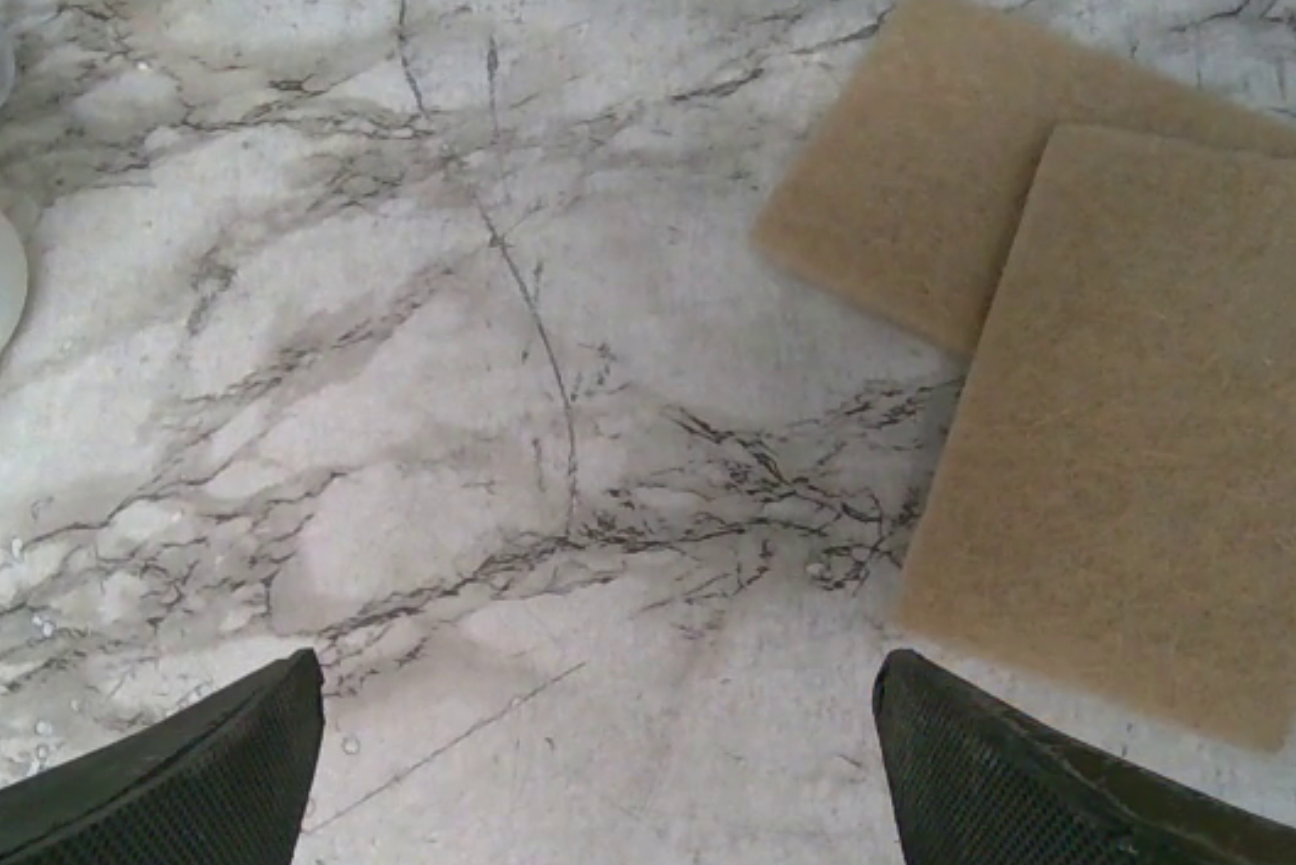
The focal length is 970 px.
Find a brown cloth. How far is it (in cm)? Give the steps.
Pixel: (1137, 525)
Edges: (1085, 688), (1261, 158)
Size in the image = sqrt((1261 - 1085)^2 + (688 - 158)^2) = 558 px
Physical size ≈ 14.7 cm
Distance from the camera = focal length * physical size / size in the image = 970 * 14.7 / 558 = 25.6 cm
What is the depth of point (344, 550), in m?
0.302
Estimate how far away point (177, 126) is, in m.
0.352
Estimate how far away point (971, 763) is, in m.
0.112
